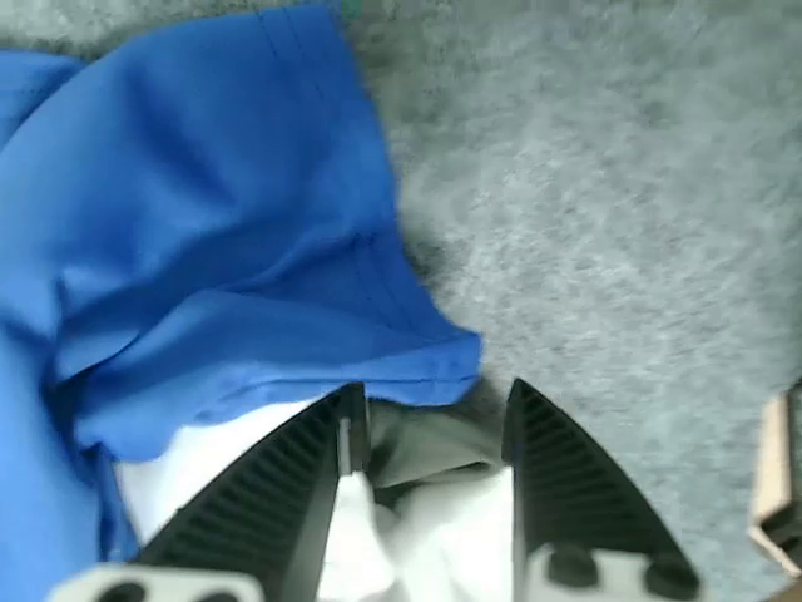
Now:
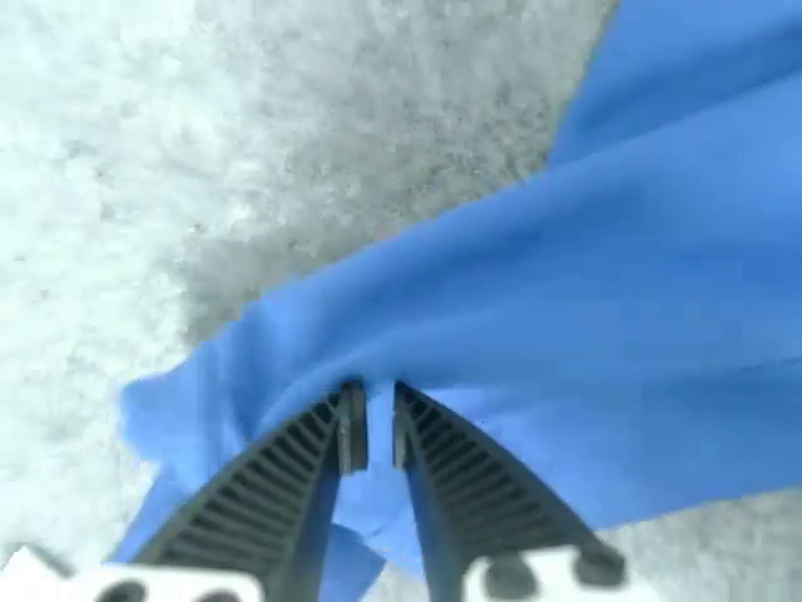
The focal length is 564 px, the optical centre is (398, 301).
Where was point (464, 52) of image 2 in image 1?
out of view
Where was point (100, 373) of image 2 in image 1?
out of view
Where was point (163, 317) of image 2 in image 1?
out of view
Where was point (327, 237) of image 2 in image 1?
out of view
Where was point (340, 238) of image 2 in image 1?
out of view
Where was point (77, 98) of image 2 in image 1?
out of view
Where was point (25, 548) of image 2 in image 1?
out of view
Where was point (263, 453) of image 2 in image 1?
on the gripper
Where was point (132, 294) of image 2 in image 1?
out of view
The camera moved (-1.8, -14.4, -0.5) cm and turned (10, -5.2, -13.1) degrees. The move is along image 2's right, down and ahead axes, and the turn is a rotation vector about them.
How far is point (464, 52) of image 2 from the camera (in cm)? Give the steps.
Match in image 1: out of view, so can't triangulate
Depth by eye ~ 14.7 cm
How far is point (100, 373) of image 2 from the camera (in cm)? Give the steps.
Match in image 1: out of view, so can't triangulate
Depth by eye ~ 18.7 cm
